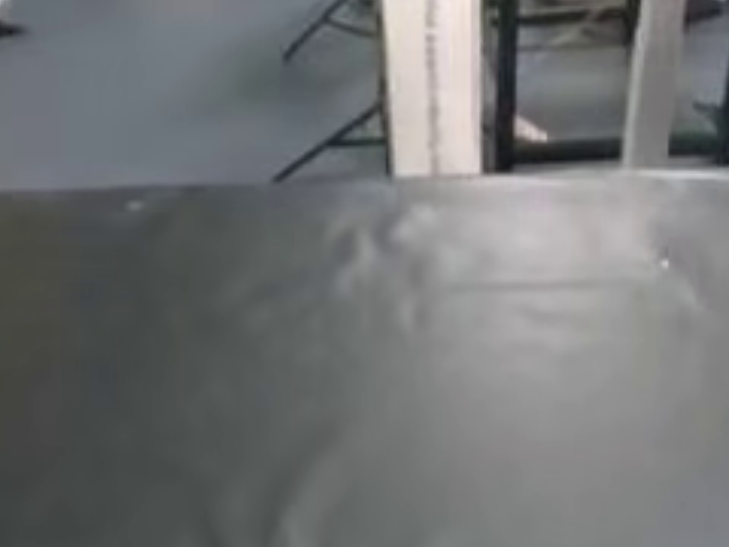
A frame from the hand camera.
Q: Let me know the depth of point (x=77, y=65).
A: 3.53 m
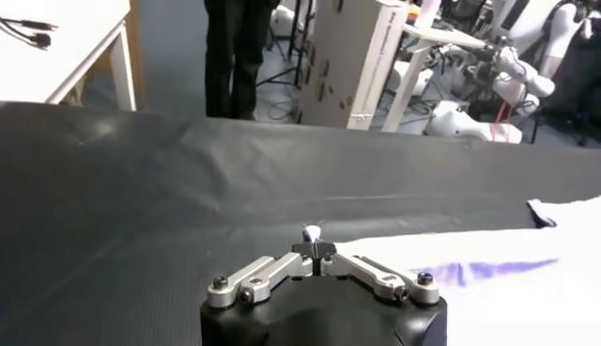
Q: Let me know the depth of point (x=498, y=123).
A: 1.87 m
